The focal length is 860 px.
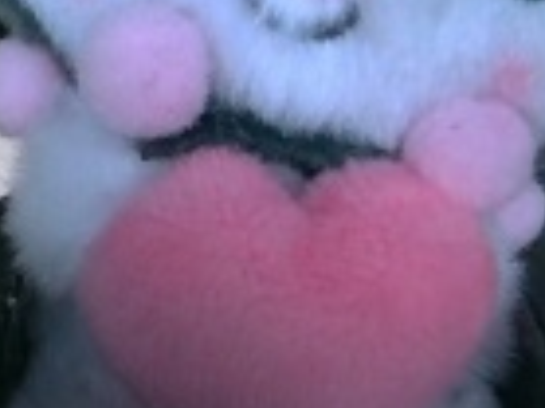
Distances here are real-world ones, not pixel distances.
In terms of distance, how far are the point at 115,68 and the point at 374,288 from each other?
0.089ft

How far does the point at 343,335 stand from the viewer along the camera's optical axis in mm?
68

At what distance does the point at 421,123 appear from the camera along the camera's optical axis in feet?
0.238

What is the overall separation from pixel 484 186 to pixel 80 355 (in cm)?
3.8

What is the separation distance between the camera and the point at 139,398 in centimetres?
7.4

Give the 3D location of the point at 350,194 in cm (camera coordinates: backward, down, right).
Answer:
(-7.1, -0.1, 0.6)

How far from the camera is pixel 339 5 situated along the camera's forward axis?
0.069m

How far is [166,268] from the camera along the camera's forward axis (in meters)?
0.069

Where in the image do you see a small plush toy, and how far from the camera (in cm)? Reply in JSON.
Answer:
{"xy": [280, 151], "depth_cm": 7.3}

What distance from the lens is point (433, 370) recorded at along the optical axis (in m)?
0.073

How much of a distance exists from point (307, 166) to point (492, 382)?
2.9cm

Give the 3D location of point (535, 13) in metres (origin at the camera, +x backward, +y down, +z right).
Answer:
(-0.072, -0.015, 0.021)

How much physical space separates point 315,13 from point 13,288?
4.0 centimetres

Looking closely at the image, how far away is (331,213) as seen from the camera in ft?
0.232

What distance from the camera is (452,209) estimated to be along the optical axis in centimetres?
7.3
